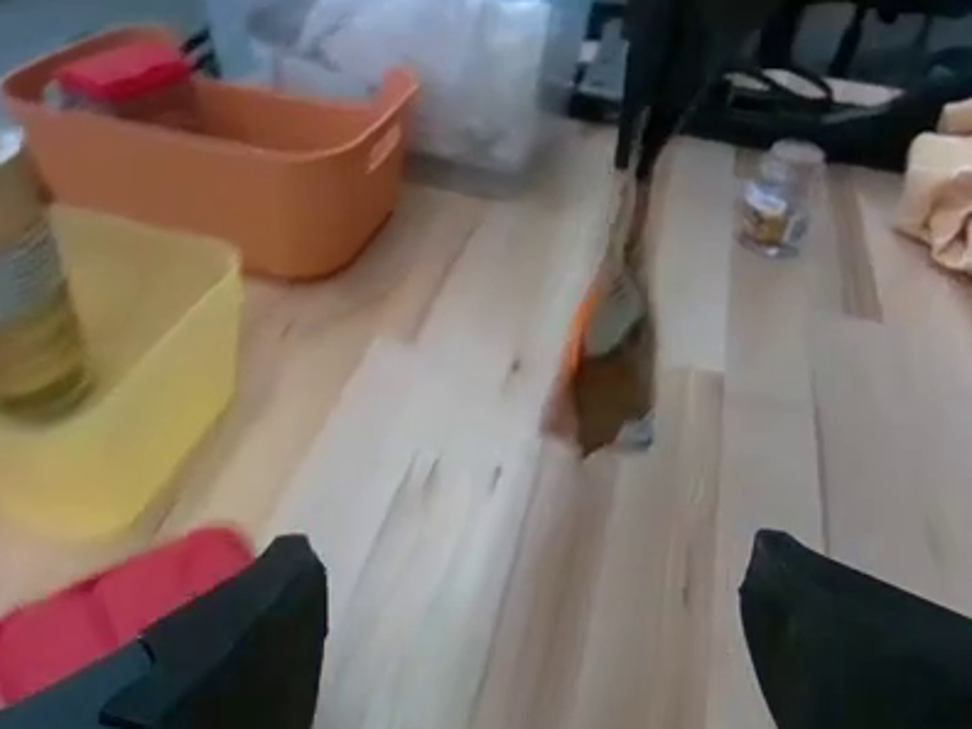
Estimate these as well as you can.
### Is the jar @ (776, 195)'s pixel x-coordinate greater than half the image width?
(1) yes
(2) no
(1) yes

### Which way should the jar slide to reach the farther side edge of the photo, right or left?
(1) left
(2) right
(1) left

